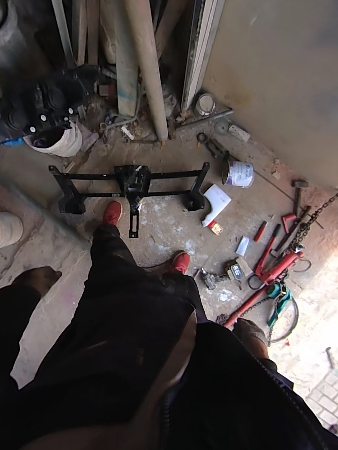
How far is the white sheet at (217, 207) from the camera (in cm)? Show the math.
Edge pixels: (228, 195), (202, 224)
Actual span ≈ 25.7 cm
Apparent span = √((228 - 202)² + (224 - 195)²) = 39 px
Focal length ≈ 210 px
Distance = focal length · actual span / apparent span = 210 · 25.7 / 39 = 138.4 cm
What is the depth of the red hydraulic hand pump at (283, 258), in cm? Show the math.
Edge pixels: (254, 271), (305, 227)
Actual span ≈ 45.6 cm
Apparent span = √((305 - 254)² + (271 - 227)²) = 67 px
Distance = focal length · actual span / apparent span = 210 · 45.6 / 67 = 142.9 cm
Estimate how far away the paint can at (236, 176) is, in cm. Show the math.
Edge pixels: (222, 174), (254, 174)
Actual span ≈ 20.1 cm
Apparent span = 254 - 222 = 32 px
Distance = focal length · actual span / apparent span = 210 · 20.1 / 32 = 131.9 cm
